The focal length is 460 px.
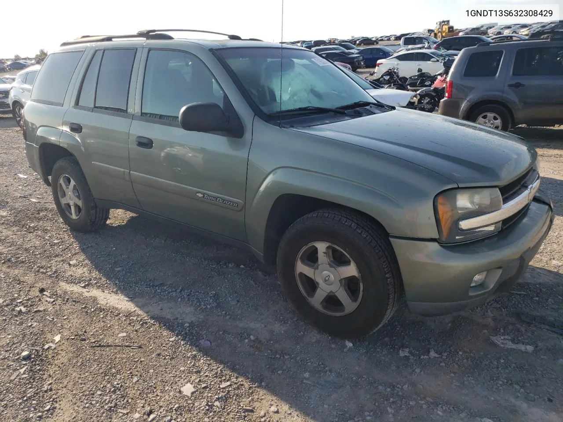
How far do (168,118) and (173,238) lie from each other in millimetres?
1536

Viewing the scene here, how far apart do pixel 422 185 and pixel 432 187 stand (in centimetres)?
5

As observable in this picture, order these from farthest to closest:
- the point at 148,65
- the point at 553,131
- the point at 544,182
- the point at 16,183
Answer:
the point at 553,131, the point at 16,183, the point at 544,182, the point at 148,65

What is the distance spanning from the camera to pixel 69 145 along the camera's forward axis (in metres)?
4.38

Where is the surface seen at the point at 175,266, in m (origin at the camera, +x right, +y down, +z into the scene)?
(-0.94, 0.49, 4.06)

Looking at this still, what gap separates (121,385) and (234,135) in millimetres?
1693

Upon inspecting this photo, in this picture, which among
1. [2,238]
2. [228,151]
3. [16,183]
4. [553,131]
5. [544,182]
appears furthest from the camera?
[553,131]

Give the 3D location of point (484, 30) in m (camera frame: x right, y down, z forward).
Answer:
(20.14, -17.87, 45.38)

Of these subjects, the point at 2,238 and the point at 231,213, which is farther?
the point at 2,238

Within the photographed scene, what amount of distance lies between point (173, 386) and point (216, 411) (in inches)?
13.1

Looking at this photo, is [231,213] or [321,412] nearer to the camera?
[321,412]

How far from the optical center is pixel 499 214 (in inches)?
101

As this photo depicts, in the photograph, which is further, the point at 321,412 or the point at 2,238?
the point at 2,238

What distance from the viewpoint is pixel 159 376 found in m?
2.67

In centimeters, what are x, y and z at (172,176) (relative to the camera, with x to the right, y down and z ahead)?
(-84, -27, 352)

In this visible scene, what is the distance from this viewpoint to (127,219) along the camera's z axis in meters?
5.31

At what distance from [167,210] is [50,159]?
2.06m

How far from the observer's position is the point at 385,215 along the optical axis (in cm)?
248

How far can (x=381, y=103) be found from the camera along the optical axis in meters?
3.95

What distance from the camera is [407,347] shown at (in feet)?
9.43

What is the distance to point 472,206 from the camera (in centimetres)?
246

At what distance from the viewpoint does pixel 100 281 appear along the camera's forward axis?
3.87m

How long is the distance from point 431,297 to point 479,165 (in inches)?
31.4
